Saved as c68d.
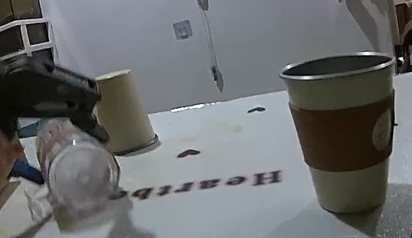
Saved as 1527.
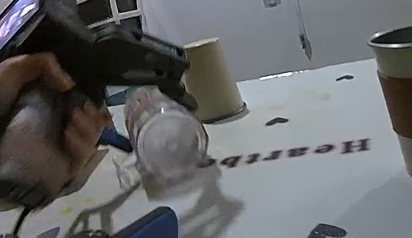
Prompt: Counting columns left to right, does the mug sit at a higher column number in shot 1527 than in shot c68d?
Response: Yes

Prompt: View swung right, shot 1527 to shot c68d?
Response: Yes

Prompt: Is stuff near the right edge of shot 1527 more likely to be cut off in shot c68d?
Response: No

